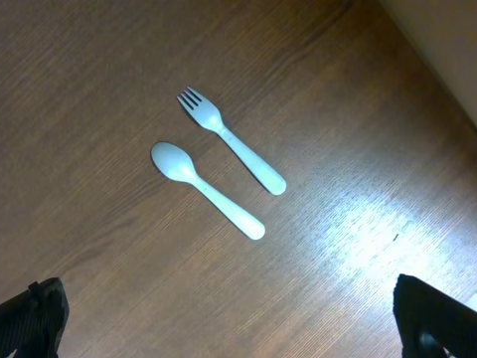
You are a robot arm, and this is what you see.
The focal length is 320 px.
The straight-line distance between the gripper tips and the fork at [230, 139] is 28.0 centimetres.
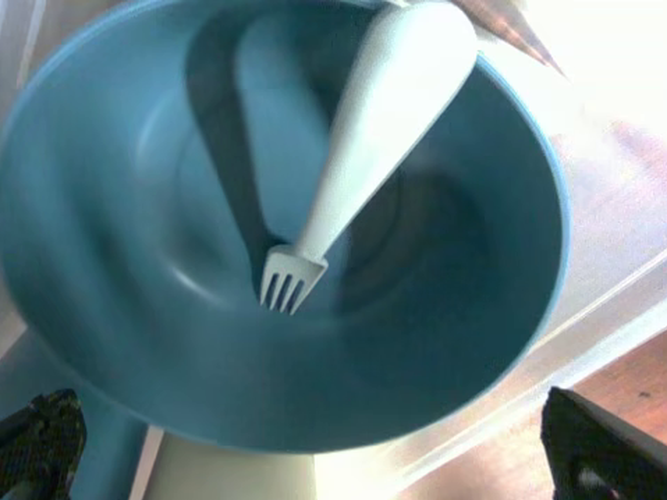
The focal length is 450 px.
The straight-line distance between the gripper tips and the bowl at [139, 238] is 12.5 centimetres.
